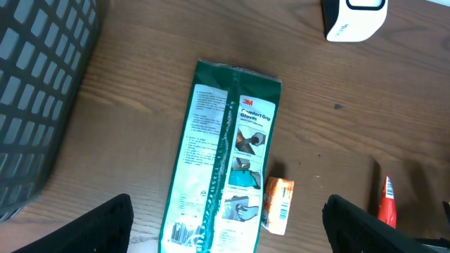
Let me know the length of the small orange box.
74 mm

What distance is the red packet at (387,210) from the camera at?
352 mm

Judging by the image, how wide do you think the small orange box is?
36 mm

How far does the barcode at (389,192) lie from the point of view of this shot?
359 mm

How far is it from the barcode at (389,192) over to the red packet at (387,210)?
29 mm

